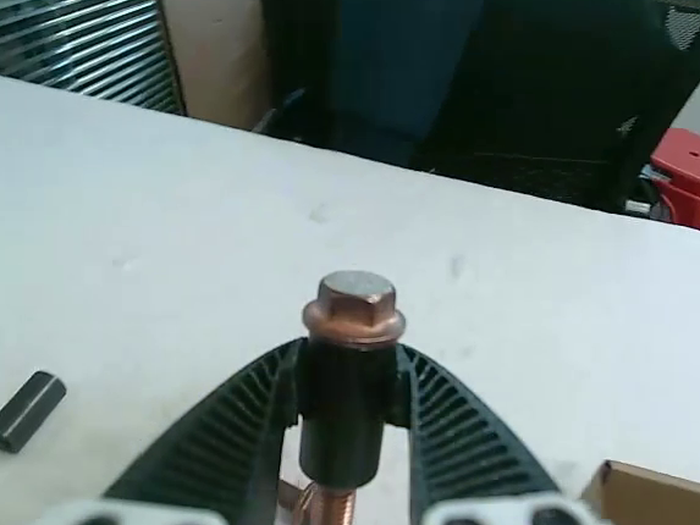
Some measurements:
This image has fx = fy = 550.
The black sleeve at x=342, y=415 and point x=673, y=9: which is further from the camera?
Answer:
point x=673, y=9
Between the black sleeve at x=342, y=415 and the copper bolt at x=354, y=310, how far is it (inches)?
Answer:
1.0 in
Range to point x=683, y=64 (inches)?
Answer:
23.0 in
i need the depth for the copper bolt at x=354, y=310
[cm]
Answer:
11.7 cm
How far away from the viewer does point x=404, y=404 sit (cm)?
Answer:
11.8 cm
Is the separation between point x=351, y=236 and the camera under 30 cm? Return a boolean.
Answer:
false
